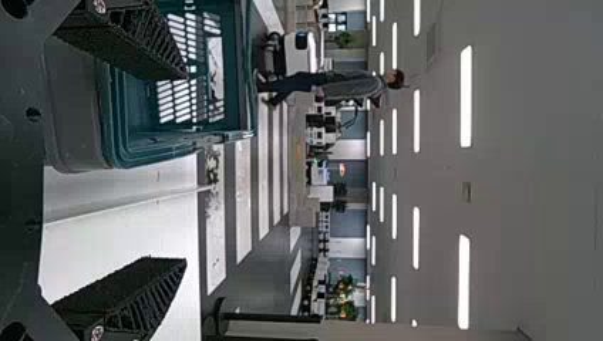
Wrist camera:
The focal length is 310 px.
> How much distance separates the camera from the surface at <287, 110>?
About 256.8 inches
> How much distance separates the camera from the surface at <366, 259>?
About 505.6 inches
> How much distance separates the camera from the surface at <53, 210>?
About 12.1 inches
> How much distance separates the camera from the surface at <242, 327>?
About 113.6 inches
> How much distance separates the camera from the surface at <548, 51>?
About 96.4 inches
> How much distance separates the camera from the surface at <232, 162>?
About 121.2 inches
